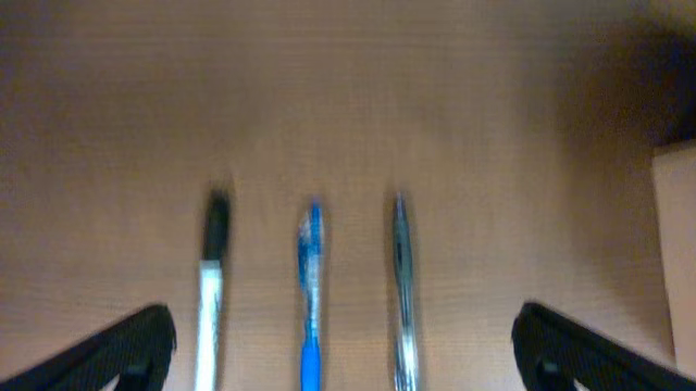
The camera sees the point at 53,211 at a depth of 9.2 in.
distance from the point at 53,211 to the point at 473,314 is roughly 11.2 in
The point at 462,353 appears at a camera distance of 8.7 in.
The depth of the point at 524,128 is 9.3 in.
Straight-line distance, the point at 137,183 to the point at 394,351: 7.9 in.
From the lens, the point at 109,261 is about 9.0 in away.
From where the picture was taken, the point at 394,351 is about 8.7 in away.
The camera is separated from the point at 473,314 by 8.8 in.
